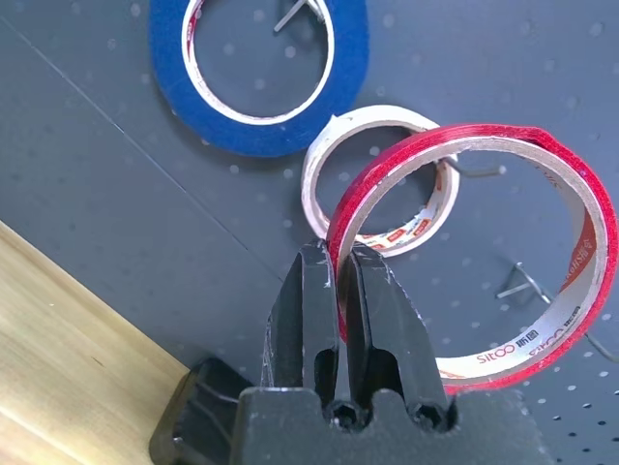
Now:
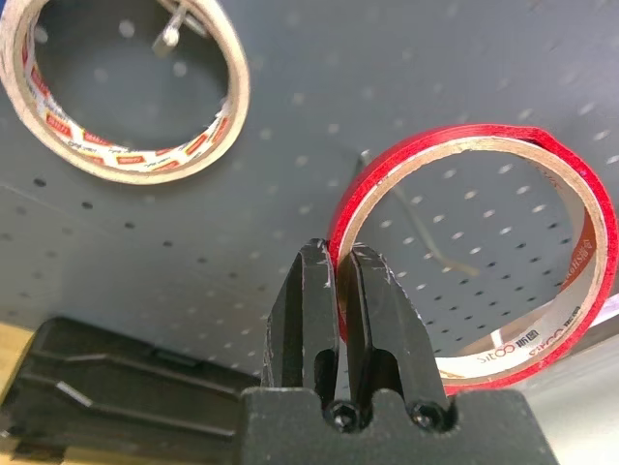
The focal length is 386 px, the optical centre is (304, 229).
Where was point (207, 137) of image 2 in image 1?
[407, 229]
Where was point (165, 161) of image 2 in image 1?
[373, 242]
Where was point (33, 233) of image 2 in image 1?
[236, 280]
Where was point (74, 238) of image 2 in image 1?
[264, 291]
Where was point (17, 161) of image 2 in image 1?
[257, 222]
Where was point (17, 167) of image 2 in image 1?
[254, 227]
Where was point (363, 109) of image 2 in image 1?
[532, 230]
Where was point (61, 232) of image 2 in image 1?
[257, 284]
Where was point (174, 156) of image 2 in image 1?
[379, 239]
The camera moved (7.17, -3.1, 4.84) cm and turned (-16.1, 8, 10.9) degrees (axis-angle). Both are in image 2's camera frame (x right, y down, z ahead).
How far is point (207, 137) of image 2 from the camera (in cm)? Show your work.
Same point in image 1: (407, 229)
Lens distortion: small
With the camera's turn undone = (407, 229) rotated by (16.1, -8, -10.9) degrees = (342, 104)
Disparity in x = 342 - 207 = 135 px
Pixels from centre = 342 - 304 = 38 px
Depth = (focal length · move right - pixels from centre · move ahead) / disparity = (386 · 7.17 - 38 · 4.84) / 135 = (2767.62 - 183.92) / 135 = 2583.7 / 135 = 19.1 cm
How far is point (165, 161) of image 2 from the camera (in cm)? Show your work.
Same point in image 1: (373, 242)
Lens distortion: small
With the camera's turn undone = (373, 242) rotated by (16.1, -8, -10.9) degrees = (310, 124)
Disparity in x = 310 - 165 = 145 px
Pixels from centre = 310 - 304 = 6 px
Depth = (focal length · move right - pixels from centre · move ahead) / disparity = (386 · 7.17 - 6 · 4.84) / 145 = (2767.62 - 29.04) / 145 = 2738.58 / 145 = 18.9 cm
